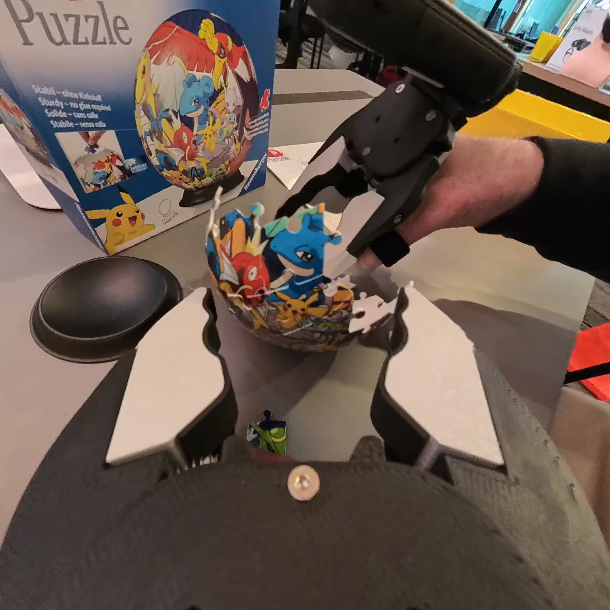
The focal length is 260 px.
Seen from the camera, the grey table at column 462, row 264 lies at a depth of 30.2 cm.
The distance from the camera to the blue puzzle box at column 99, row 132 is 15.7 cm.
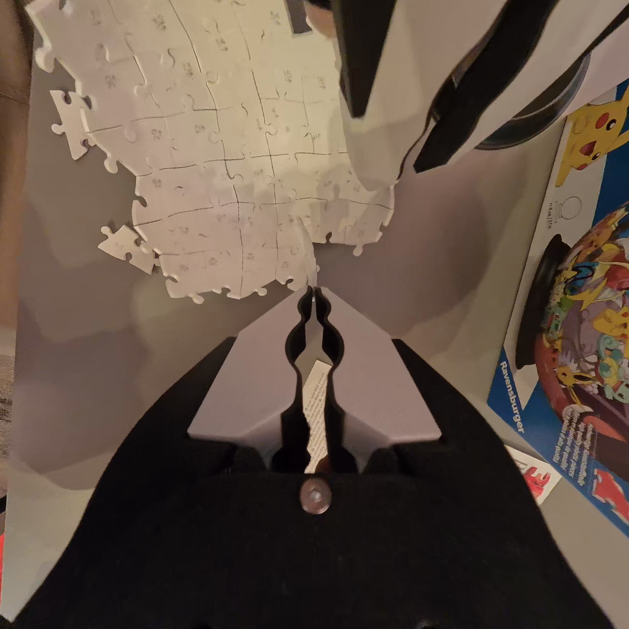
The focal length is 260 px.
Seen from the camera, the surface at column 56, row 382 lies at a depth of 21.6 cm.
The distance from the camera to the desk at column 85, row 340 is 20.7 cm.
